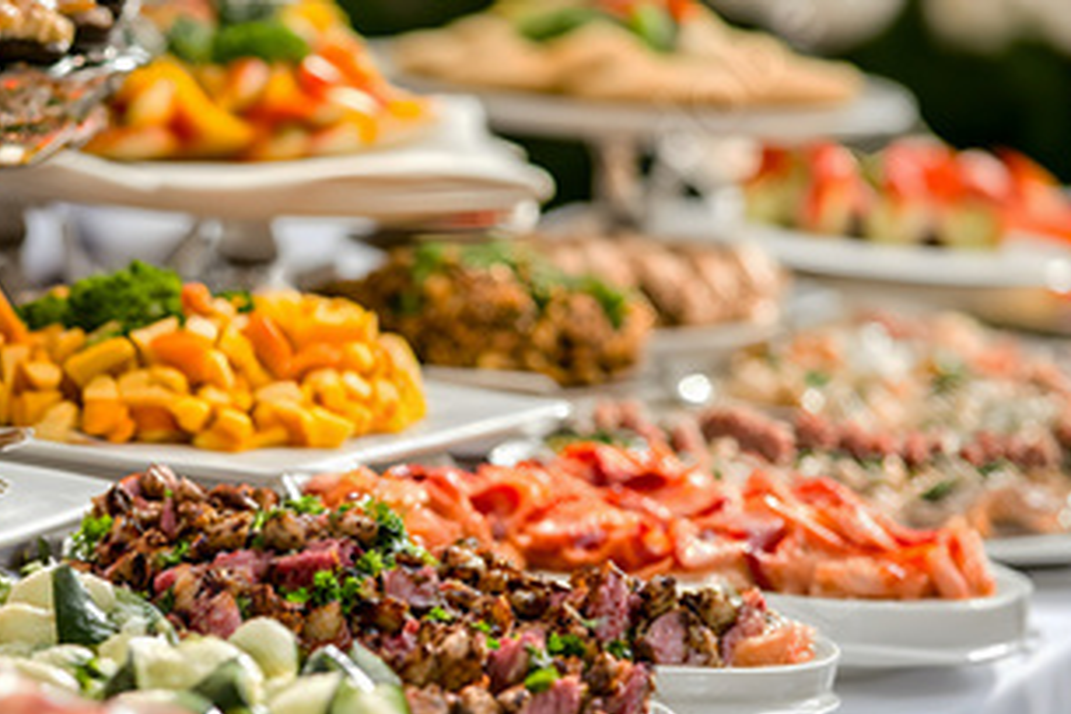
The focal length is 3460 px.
the sliced cucumber dish near (250, 698) camera distance	4.5 feet.
the spot at (701, 607) camera depth	5.2 feet.
farther one between the garnished meat dish near (425, 610) and the spot at (229, 64)	The spot at (229, 64).
3D dist the sliced cucumber dish near (250, 698) to the spot at (232, 50)	3.5 feet.
the spot at (470, 351) to the garnished meat dish near (425, 610) dist	2.7 feet.
lens-to-spot at (232, 50) distance	7.7 feet.
lens-to-spot at (470, 351) distance	7.6 feet.
